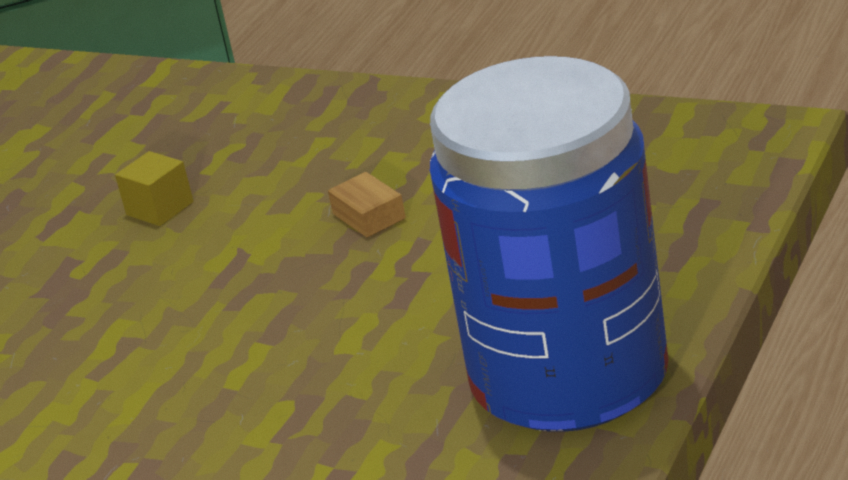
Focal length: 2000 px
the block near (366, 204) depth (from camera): 85 centimetres
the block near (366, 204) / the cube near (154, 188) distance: 10 centimetres
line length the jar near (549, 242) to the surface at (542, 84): 6 centimetres
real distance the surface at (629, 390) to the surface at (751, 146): 19 centimetres
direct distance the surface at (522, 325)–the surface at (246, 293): 18 centimetres
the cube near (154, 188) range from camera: 88 centimetres
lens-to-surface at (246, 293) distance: 83 centimetres
